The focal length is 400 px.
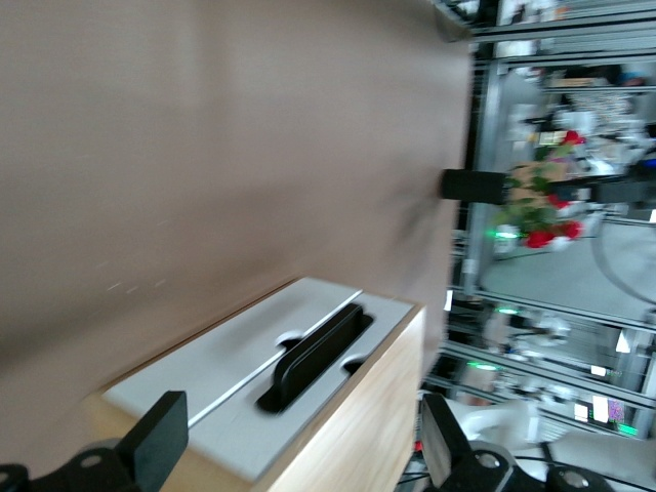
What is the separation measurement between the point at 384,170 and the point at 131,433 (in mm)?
802

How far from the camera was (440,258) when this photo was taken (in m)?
1.434

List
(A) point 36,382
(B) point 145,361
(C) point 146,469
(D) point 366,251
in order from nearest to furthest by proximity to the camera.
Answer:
(C) point 146,469
(A) point 36,382
(B) point 145,361
(D) point 366,251

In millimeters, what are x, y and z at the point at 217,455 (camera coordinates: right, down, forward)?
(-85, 154, 295)

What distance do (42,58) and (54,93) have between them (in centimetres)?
2.4

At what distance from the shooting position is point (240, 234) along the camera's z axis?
504mm

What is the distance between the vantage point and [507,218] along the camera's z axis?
1219mm

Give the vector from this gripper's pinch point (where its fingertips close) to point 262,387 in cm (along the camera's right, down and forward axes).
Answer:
(-5.4, 6.7, 20.7)

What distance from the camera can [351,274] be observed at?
2.640 feet

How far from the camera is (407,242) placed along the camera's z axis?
107.9 cm

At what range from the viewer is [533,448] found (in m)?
0.865

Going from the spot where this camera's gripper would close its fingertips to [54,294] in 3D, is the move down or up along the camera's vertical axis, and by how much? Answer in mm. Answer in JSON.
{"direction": "up", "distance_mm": 26}

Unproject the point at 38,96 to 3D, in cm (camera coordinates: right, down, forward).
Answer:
(-21.7, -11.4, 29.2)

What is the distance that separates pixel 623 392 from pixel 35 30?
1747mm

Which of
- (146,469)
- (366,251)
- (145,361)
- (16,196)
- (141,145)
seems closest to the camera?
(146,469)

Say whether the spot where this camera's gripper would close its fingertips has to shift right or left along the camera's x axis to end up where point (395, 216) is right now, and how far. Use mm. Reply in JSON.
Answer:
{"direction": "right", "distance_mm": 166}

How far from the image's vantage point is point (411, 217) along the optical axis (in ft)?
3.541

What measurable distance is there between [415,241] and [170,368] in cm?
85.9

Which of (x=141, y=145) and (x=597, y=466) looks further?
(x=597, y=466)

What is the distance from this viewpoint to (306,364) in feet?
1.233

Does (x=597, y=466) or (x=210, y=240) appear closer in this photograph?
(x=210, y=240)

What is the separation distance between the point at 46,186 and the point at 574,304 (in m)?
2.374

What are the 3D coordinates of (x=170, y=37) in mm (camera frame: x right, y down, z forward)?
(-153, -204, 376)

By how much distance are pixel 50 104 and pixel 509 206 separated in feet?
3.839

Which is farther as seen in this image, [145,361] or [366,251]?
[366,251]

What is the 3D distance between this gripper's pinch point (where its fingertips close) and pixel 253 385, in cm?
23.0

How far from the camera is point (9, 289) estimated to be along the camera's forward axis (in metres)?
0.296
